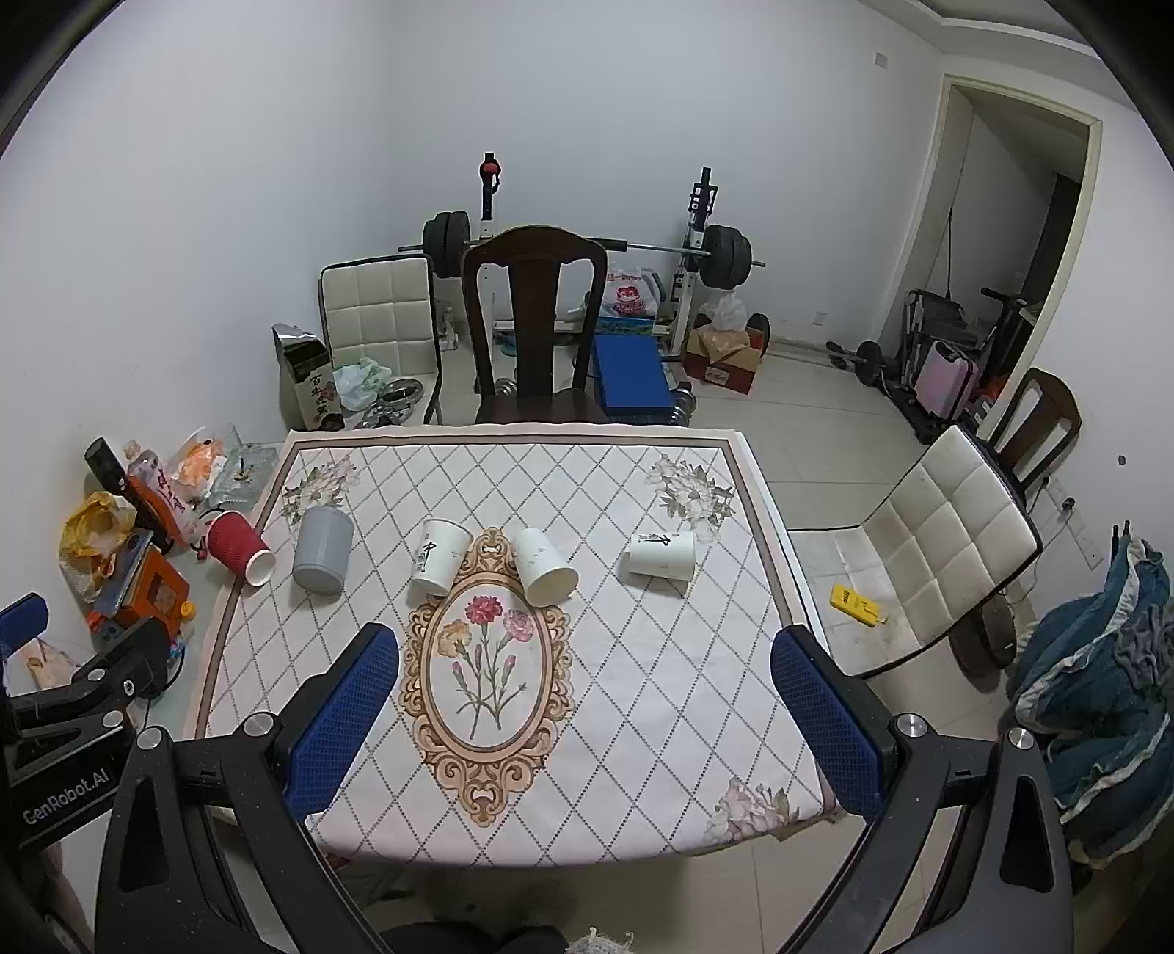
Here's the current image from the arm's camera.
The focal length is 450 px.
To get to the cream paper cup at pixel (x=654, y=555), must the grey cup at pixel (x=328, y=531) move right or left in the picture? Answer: right
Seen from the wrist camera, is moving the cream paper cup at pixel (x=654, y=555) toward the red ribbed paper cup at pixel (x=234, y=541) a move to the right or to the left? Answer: left
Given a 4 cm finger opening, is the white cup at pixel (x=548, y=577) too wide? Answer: yes
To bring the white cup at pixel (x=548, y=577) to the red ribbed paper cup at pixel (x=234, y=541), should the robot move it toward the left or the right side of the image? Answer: left
